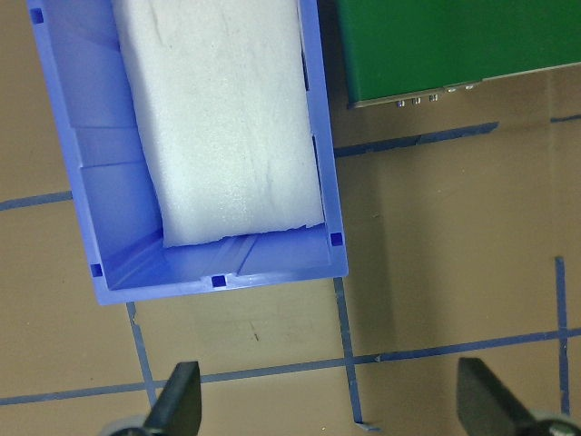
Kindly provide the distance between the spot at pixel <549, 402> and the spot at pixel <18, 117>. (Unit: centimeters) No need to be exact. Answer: Roughly 69 centimeters.
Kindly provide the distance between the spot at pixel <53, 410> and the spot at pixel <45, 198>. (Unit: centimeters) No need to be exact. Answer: Roughly 28 centimeters.
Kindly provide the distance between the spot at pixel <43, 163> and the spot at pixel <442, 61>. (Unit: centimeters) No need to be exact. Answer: Roughly 42 centimeters.
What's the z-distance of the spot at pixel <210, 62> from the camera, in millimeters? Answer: About 400 millimeters.
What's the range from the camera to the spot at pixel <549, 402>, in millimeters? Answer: Around 509 millimeters.
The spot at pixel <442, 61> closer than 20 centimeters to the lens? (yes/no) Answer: No.
